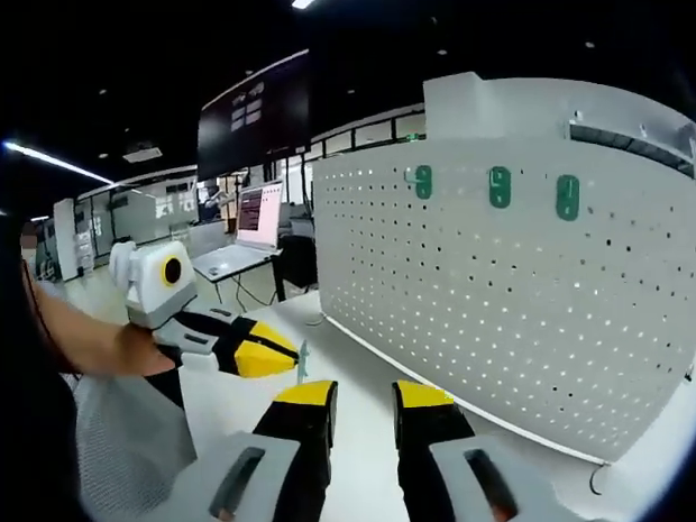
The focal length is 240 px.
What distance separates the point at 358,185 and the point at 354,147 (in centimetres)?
455.6

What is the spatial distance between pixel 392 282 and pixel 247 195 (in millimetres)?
784

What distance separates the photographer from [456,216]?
260mm

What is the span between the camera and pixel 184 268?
187 mm

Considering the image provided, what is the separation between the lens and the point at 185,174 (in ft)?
15.487

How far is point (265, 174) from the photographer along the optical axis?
2.720 feet

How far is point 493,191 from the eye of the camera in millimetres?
215

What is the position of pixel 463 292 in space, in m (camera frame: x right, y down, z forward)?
(0.144, 0.039, 0.272)

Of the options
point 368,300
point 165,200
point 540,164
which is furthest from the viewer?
point 165,200

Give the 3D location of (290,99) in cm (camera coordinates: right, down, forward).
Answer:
(-17.3, -47.0, 55.9)

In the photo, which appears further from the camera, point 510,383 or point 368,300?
point 368,300

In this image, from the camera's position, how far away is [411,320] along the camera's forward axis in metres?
0.354

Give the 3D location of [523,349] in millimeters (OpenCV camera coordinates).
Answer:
(206, 103, 209)

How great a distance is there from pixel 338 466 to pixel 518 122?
2999 millimetres

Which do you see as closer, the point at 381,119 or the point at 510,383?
the point at 510,383

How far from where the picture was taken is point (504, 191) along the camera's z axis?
0.204 metres

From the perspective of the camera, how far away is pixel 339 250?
0.474 metres

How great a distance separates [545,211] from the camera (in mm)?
172

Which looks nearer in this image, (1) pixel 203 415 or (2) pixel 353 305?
(1) pixel 203 415

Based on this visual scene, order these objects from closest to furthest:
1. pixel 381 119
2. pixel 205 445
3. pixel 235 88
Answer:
pixel 205 445 → pixel 235 88 → pixel 381 119

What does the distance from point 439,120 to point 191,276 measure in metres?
3.033

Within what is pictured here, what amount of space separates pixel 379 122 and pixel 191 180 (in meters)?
4.623

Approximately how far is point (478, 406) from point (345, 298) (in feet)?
1.094
